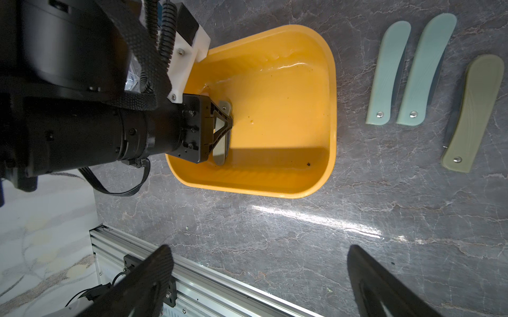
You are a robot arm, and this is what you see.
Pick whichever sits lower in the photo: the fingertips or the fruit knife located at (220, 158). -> The fingertips.
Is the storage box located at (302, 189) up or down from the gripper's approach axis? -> Down.
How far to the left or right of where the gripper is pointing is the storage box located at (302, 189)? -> Right 4.7 cm.
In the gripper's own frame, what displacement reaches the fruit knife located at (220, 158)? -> Left 6.6 cm / down 5.3 cm / forward 20.4 cm.
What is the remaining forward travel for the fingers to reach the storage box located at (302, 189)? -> 9.6 cm.
